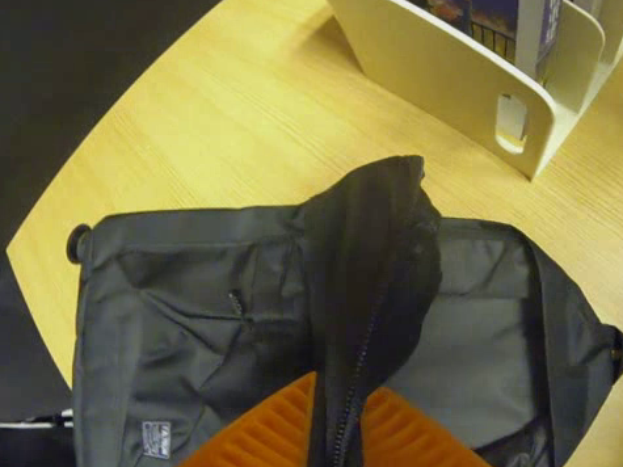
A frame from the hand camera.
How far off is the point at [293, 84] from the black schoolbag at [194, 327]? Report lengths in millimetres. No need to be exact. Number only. 309
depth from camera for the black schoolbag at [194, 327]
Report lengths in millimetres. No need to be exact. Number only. 323
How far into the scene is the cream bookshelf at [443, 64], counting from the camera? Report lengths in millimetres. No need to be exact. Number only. 270
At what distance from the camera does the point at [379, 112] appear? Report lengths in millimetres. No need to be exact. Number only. 398
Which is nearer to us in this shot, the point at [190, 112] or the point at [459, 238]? point at [459, 238]
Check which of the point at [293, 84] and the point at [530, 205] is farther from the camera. point at [293, 84]
